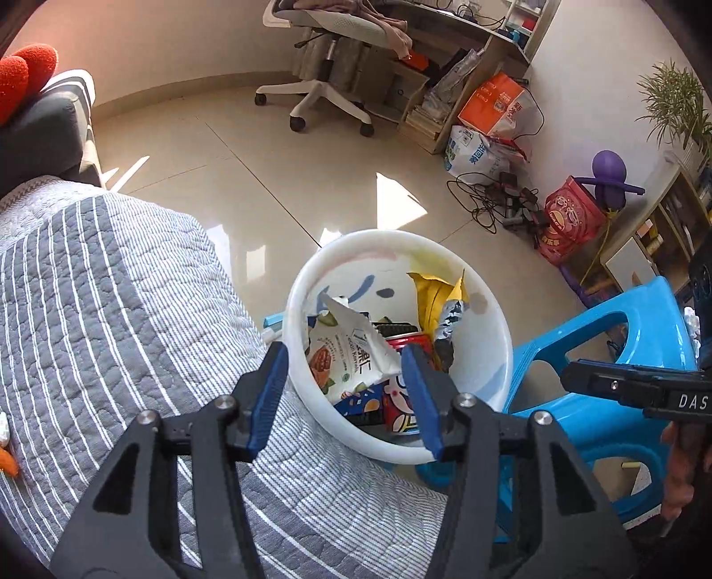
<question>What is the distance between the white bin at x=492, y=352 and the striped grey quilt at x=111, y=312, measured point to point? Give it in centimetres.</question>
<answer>32.1 centimetres</answer>
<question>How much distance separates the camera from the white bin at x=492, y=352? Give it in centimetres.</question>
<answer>21.1 centimetres</answer>
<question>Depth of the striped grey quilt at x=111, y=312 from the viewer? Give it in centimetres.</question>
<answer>15.7 centimetres</answer>
